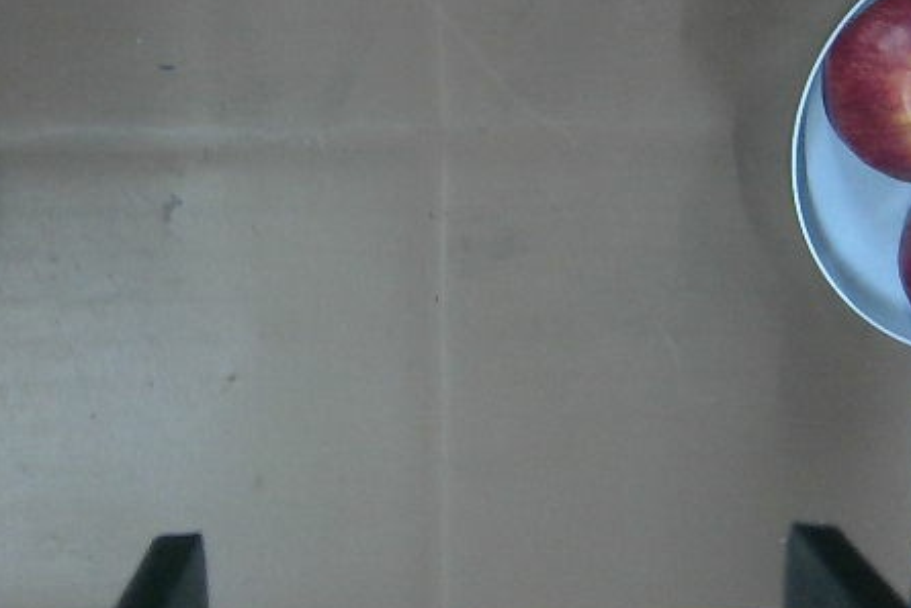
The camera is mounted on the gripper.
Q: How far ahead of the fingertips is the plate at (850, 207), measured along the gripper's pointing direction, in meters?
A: The plate at (850, 207) is 0.260 m ahead.
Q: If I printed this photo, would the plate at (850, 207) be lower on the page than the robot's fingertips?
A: No.
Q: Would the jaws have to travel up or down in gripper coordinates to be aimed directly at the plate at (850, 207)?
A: Shift up.
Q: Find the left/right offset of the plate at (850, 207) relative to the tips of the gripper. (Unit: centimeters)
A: Approximately 17.7 cm to the right.
